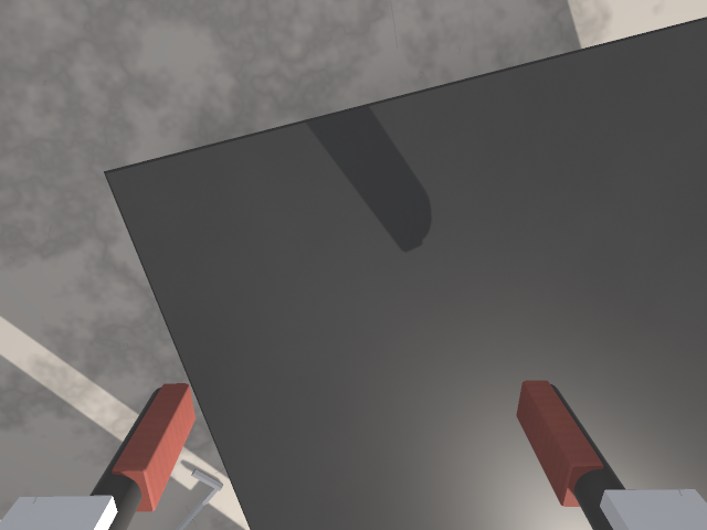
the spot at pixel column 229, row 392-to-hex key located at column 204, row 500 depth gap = 3.8 inches
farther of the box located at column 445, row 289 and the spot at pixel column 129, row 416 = the spot at pixel column 129, row 416
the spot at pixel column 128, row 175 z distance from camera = 5.0 inches
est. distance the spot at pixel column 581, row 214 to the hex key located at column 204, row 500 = 9.4 inches
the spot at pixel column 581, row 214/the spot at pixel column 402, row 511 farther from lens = the spot at pixel column 402, row 511
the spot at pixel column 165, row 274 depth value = 5.4 inches
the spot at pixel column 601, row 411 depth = 6.8 inches
